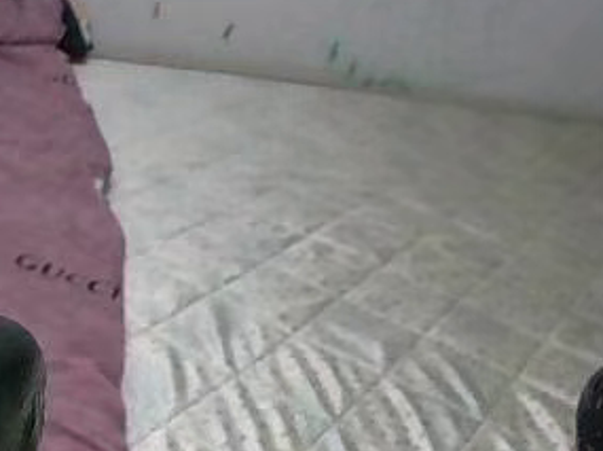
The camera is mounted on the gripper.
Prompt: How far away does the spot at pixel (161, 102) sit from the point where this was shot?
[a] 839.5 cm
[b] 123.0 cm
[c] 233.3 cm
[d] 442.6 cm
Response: b

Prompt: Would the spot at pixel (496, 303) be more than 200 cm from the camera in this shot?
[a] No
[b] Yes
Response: a

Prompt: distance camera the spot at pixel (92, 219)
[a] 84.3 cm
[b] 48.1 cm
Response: a

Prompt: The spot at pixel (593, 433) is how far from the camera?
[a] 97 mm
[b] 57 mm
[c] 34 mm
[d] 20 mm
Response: a

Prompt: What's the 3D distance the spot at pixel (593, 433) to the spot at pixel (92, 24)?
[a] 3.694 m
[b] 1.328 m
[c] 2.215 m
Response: b

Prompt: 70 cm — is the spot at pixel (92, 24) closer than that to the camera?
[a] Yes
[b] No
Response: b

